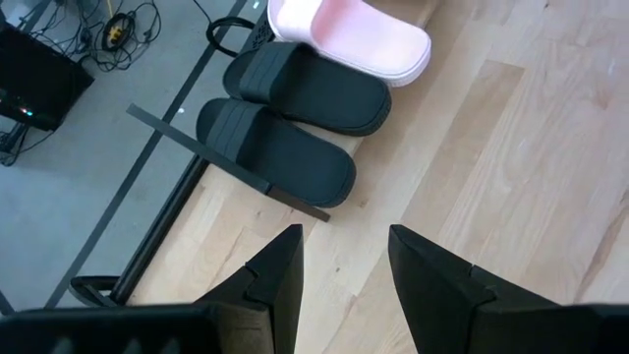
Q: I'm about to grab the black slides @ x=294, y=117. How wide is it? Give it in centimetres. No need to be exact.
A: 9 centimetres
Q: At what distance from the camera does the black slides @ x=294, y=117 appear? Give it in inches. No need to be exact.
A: 16 inches
